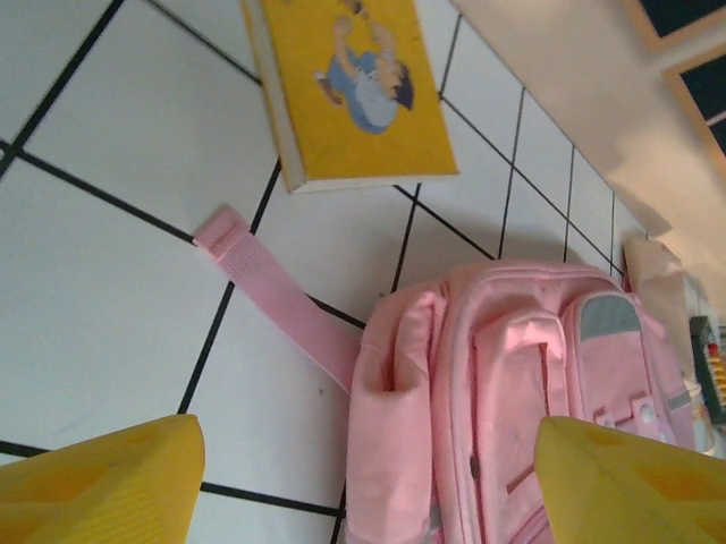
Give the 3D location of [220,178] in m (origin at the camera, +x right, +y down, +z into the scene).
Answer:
(-0.070, -0.048, 0.224)

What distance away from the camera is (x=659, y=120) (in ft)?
1.43

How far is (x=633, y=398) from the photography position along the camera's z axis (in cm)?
36.4

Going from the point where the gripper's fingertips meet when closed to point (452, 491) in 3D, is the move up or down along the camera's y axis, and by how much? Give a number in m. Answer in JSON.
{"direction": "down", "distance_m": 0.066}

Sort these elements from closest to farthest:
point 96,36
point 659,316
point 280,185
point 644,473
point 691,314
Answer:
point 644,473, point 96,36, point 280,185, point 659,316, point 691,314

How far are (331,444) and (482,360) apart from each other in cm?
9.2

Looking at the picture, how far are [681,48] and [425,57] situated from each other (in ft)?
0.74

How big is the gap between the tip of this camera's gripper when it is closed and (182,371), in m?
0.13

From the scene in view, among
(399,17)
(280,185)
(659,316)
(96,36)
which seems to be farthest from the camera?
(659,316)

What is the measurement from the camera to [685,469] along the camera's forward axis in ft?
0.23

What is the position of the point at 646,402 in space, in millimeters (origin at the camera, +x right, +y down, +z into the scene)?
(239, 108, 372)

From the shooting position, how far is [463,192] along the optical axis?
0.35 m

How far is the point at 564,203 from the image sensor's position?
0.46 metres

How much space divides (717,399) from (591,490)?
73.3cm

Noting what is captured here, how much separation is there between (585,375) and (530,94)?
0.927ft

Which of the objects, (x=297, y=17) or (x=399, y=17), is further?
(x=399, y=17)

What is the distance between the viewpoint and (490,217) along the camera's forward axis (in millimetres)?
368

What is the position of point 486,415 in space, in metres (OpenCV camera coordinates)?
(0.064, 0.072, 0.228)

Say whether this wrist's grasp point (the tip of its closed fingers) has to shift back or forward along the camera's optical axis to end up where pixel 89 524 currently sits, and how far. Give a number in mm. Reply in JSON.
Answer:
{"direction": "back", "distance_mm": 36}

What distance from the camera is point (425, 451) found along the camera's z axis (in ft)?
0.68

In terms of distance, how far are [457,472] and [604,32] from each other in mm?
375

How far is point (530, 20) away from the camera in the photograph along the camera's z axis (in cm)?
38.1

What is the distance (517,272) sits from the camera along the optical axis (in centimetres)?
27.9

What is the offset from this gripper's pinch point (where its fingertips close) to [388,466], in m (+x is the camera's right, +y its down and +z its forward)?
(0.011, 0.050, 0.102)

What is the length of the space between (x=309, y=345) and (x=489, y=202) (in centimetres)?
21.0

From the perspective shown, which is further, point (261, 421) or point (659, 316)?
point (659, 316)

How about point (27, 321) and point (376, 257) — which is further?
point (376, 257)
